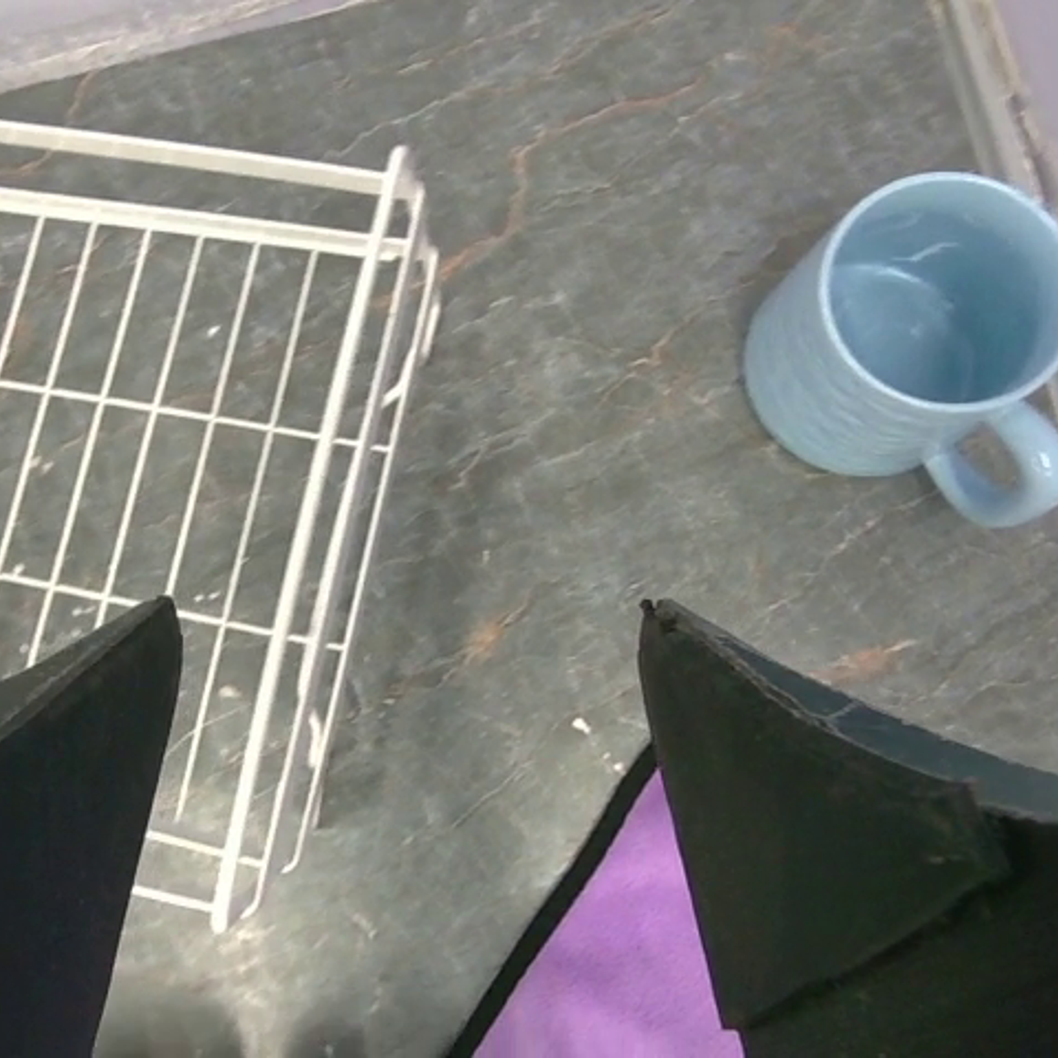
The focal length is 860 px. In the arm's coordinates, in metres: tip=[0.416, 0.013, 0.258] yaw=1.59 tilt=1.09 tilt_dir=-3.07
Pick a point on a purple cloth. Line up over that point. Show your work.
Purple cloth: pixel (594, 970)
Going straight down, the gripper lands at: (472, 676)
Offset right in the image ≈ 0.050 m
Offset up in the image ≈ -0.123 m
Image right, in the arm's axes = (cos(yaw), sin(yaw)) = (cos(1.59), sin(1.59)) = (-0.019, 1.000)
Image up, in the arm's axes = (-sin(yaw), cos(yaw)) = (-1.000, -0.019)
Move = offset right × image right + offset up × image up = 0.050 × (-0.019, 1.000) + (-0.123) × (-1.000, -0.019) = (0.122, 0.052) m
Target = tip + move = (0.416, 0.013) + (0.122, 0.052) = (0.538, 0.065) m
Length of the move = √(0.122² + 0.052²) = 0.133 m
Lined up already (within 0.02 m)? 0.133 ≥ 0.02, so no
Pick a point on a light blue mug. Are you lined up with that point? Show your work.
Light blue mug: pixel (913, 331)
Going straight down, the gripper lands at: (472, 676)
Offset right in the image ≈ 0.202 m
Offset up in the image ≈ 0.149 m
Image right, in the arm's axes = (cos(yaw), sin(yaw)) = (cos(1.59), sin(1.59)) = (-0.019, 1.000)
Image up, in the arm's axes = (-sin(yaw), cos(yaw)) = (-1.000, -0.019)
Move = offset right × image right + offset up × image up = 0.202 × (-0.019, 1.000) + 0.149 × (-1.000, -0.019) = (-0.153, 0.199) m
Target = tip + move = (0.416, 0.013) + (-0.153, 0.199) = (0.263, 0.212) m
Length of the move = √((-0.153)² + 0.199²) = 0.251 m
Lined up (within 0.02 m)? 0.251 ≥ 0.02, so no
